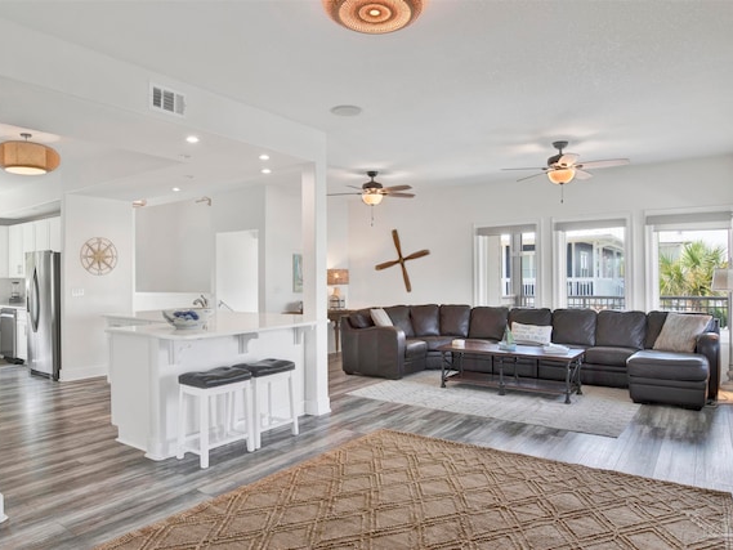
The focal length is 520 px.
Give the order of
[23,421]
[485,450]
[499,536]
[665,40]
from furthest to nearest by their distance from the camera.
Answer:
[23,421]
[485,450]
[665,40]
[499,536]

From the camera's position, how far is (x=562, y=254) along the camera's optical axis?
307 inches

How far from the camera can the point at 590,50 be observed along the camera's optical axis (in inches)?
135

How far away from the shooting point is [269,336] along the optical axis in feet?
15.5

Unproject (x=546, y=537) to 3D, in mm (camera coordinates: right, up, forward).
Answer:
(895, -1307, 2615)

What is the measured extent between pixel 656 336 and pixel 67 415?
21.5 feet

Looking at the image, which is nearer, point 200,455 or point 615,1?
point 615,1

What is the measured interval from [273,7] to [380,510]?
2.82m

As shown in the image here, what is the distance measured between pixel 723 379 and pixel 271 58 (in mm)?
6348

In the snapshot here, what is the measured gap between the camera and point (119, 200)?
23.8 ft

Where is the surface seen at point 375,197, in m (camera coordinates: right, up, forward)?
(0.12, 1.06, 7.14)

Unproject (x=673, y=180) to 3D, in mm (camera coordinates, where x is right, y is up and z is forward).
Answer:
(3944, 1212, 6821)

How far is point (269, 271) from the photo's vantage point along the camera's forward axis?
7.90 metres

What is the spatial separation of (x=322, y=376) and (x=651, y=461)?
279cm

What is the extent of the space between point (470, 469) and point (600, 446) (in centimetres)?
120

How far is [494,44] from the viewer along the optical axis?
130 inches

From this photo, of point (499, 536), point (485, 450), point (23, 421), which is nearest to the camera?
point (499, 536)

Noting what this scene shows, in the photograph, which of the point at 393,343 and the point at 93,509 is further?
the point at 393,343

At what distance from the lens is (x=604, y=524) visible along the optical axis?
2.75 m

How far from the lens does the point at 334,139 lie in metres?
5.46

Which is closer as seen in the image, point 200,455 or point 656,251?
point 200,455

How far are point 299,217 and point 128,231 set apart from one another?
258cm

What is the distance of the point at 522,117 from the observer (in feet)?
15.9
